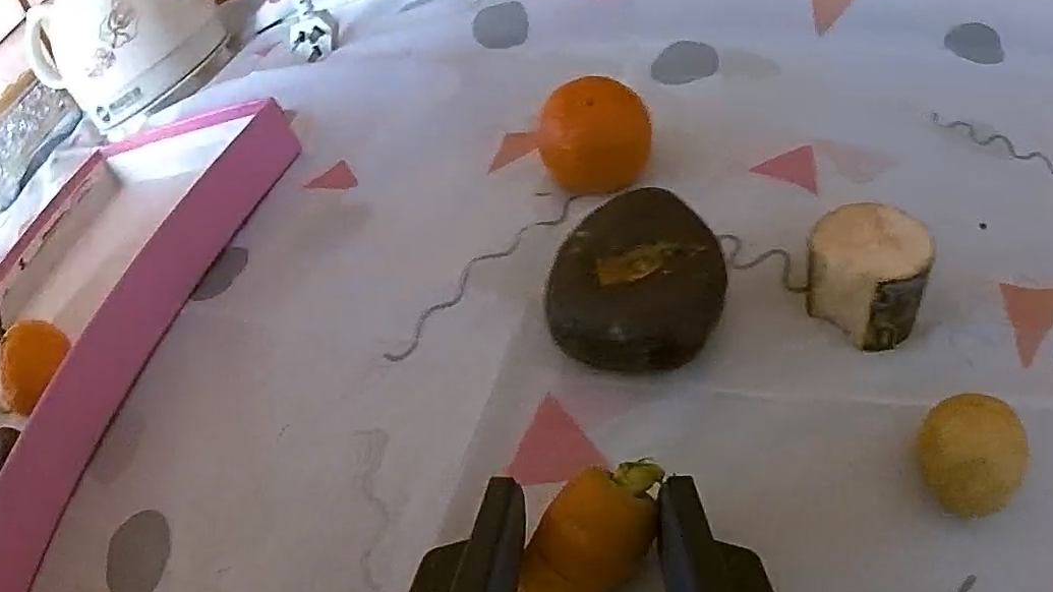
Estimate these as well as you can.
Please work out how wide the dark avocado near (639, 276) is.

0.044 metres

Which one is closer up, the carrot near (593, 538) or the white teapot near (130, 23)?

The carrot

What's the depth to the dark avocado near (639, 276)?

0.149 metres

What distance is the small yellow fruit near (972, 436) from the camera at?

0.108 metres

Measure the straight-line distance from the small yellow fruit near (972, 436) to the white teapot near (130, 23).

0.546 metres

